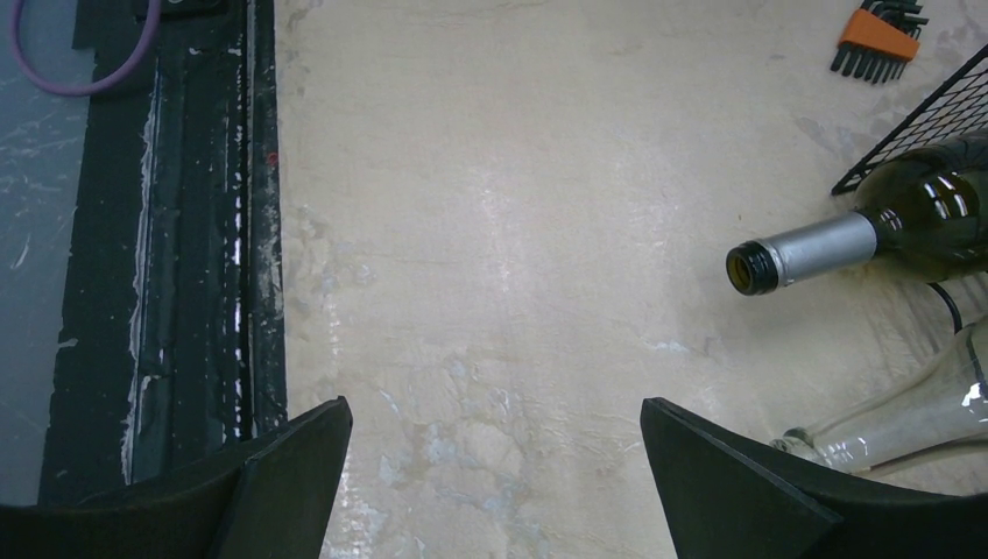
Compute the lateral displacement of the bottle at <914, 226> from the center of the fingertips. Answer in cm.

21.4 centimeters right.

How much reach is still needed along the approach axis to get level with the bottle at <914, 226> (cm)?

Around 12.2 centimeters.

